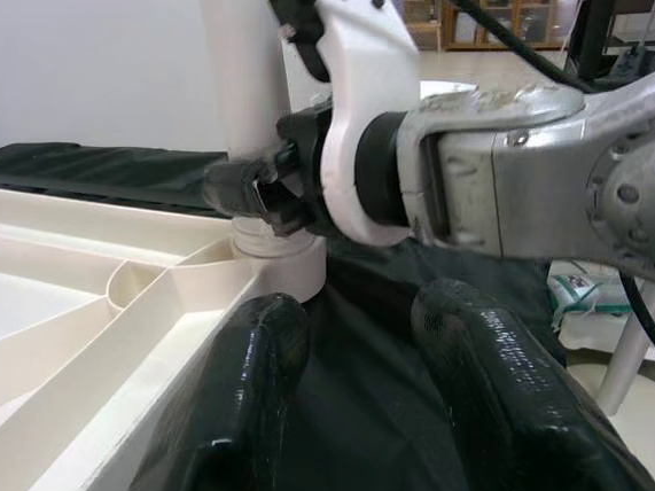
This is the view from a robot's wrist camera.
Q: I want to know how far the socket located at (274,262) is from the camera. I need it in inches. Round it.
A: 10 inches.
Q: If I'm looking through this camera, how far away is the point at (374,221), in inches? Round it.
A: 7 inches.
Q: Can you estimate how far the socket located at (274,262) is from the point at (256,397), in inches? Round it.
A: 8 inches.
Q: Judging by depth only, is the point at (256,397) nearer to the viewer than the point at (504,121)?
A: Yep.
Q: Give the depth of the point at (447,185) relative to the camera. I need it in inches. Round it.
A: 6 inches.
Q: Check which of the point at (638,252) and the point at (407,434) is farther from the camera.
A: The point at (407,434).
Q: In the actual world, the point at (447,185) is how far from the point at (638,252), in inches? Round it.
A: 2 inches.
